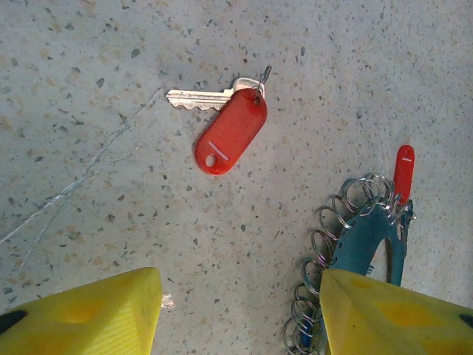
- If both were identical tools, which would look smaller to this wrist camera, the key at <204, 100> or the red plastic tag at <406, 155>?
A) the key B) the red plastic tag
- B
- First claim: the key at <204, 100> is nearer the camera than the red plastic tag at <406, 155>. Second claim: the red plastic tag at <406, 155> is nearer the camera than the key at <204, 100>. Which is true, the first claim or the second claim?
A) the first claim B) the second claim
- A
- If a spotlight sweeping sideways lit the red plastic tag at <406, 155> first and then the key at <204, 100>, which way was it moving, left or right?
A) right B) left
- B
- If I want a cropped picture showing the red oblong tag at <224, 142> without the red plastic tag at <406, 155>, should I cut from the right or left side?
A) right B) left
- A
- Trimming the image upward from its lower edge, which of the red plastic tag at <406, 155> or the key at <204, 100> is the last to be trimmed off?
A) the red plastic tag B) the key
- B
